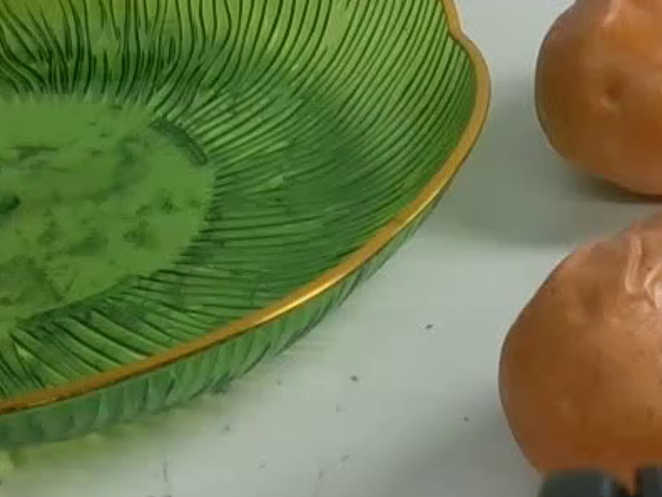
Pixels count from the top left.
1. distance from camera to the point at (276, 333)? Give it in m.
0.325 metres from the camera.
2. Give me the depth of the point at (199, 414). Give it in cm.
It's roughly 34.5 centimetres from the lens.
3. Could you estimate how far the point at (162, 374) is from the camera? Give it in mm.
Around 305 millimetres.
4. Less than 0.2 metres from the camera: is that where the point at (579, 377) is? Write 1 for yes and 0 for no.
0
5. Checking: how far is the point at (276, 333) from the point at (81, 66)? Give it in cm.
That's roughly 17.0 centimetres.
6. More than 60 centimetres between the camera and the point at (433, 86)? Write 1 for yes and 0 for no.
0
